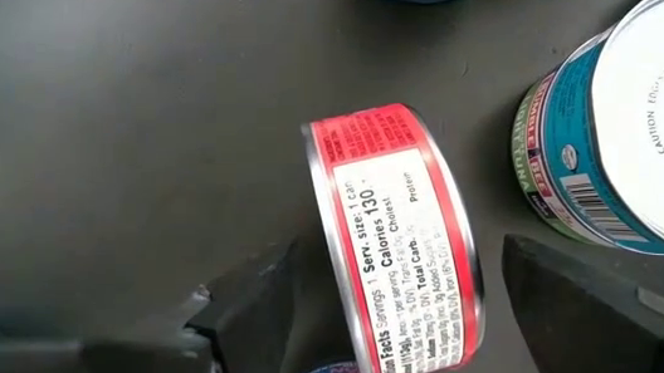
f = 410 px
If you measured the red-labelled tin at pixel [394, 251] with a tape, what would you get along its longest side?
around 2.8 in
Hey, how wide's the red-labelled tin at pixel [394, 251]?
around 1.3 in
Say how far the white lid at pixel [647, 126] is from the red-labelled tin at pixel [394, 251].
around 3.4 in
In terms of distance to the camera, which is greater: the matte black counter at pixel [120, 112] or the red-labelled tin at pixel [394, 251]?
the matte black counter
